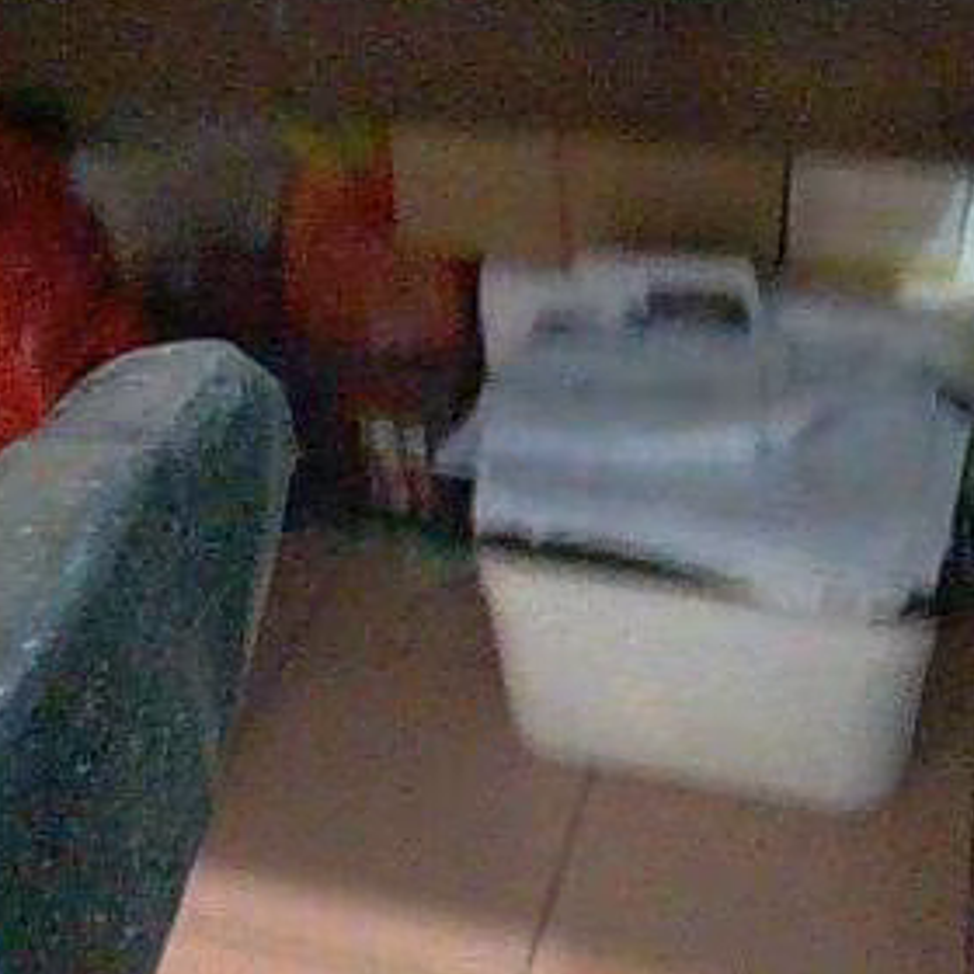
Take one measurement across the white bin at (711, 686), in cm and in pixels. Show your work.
Real size ≈ 29.7 cm
Edges: (503, 651), (914, 721)
Size in the image = √((914 - 503)² + (721 - 651)²) = 417 px
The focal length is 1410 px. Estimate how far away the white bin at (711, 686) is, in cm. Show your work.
Depth = focal length · real size / size in the image = 1410 · 29.7 / 417 = 100.4 cm
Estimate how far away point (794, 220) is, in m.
1.085
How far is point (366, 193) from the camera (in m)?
1.180
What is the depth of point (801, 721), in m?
0.979
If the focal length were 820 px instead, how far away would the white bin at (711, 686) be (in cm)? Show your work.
Depth = focal length · real size / size in the image = 820 · 29.7 / 417 = 58.4 cm
